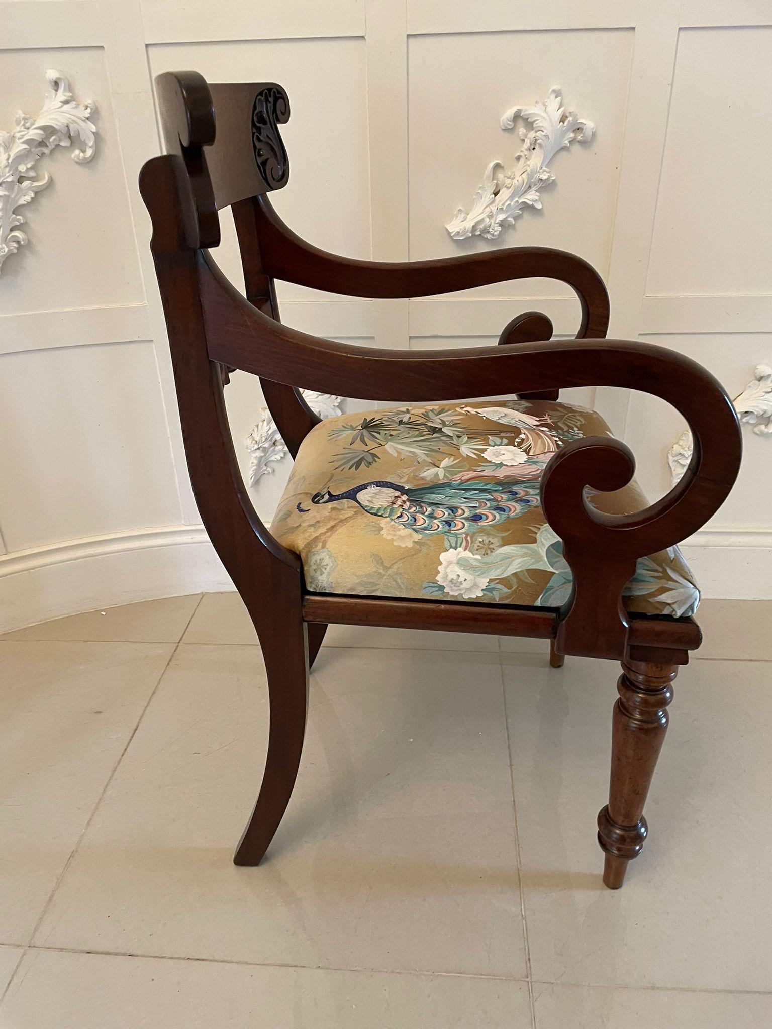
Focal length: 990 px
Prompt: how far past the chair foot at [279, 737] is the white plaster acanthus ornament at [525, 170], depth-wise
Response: 0.29 m, approximately.

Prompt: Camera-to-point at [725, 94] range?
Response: About 1.53 m.

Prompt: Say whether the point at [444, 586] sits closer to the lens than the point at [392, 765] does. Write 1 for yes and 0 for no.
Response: 1

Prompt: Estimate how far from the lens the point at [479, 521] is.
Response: I'd say 1.17 m.

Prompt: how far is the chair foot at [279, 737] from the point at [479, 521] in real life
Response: roughly 0.39 m

